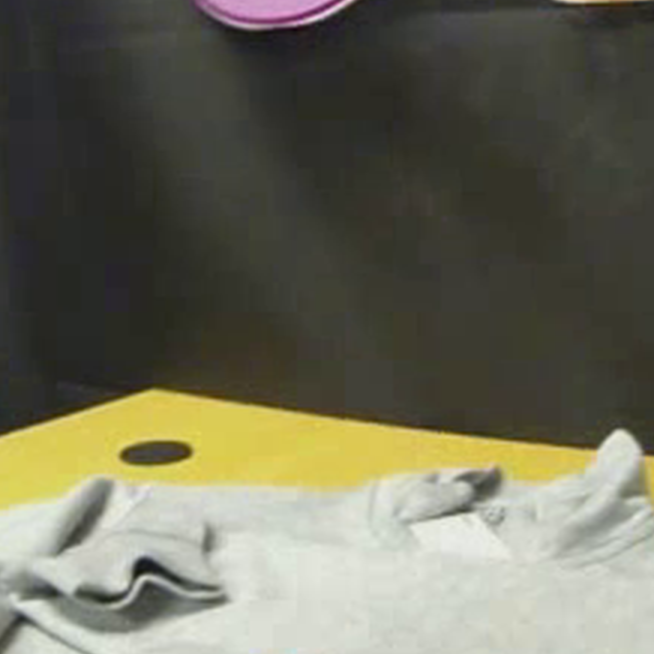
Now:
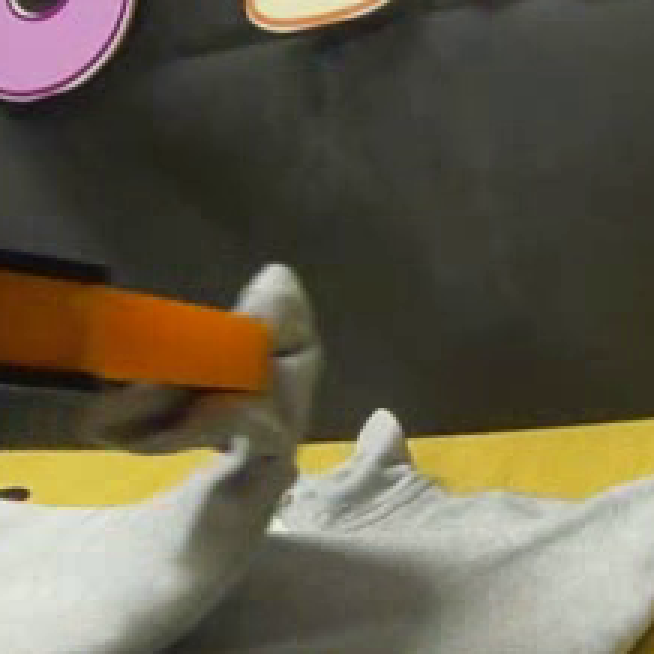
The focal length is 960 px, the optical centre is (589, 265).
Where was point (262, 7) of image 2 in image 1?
out of view
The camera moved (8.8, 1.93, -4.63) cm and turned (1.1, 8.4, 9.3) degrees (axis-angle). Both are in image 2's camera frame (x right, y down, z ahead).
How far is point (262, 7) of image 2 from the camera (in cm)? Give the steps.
Same point in image 1: out of view, so can't triangulate
Depth by eye ≈ 66.9 cm
